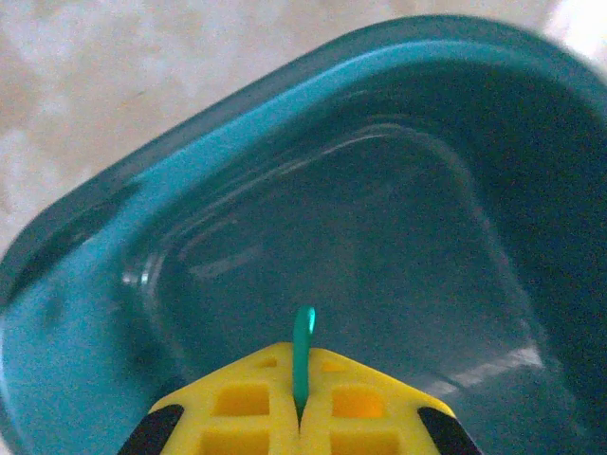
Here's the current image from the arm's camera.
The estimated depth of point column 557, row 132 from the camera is 3 in.
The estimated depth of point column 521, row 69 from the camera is 3 in.
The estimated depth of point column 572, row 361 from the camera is 5 in.
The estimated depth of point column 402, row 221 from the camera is 5 in.
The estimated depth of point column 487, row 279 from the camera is 5 in.
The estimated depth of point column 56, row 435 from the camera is 4 in.
